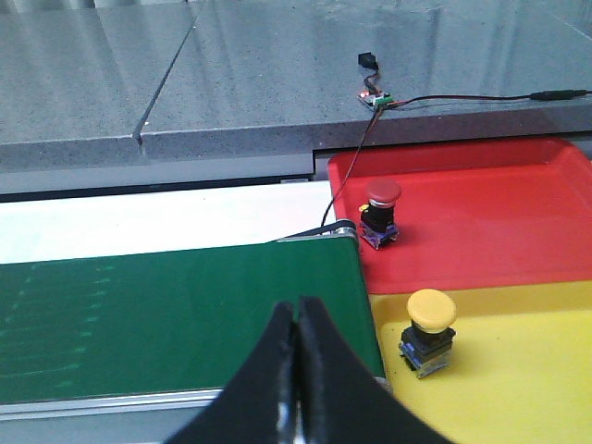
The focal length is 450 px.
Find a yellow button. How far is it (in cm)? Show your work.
Position in the image: (430, 307)
Edge pixels: (415, 292), (448, 326)
Span in pixels = √((448 - 415)² + (326 - 292)²) = 47 px
True span ≈ 3.6 cm
Distance from the camera = focal length × true span / span in pixels = 450 × 3.6 / 47 = 34.5 cm
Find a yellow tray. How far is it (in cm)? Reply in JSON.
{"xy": [514, 384], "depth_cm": 38.2}
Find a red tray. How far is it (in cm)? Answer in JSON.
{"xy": [492, 213], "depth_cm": 54.9}
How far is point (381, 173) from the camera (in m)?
0.62
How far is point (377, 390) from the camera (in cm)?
7.5
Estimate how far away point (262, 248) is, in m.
0.43
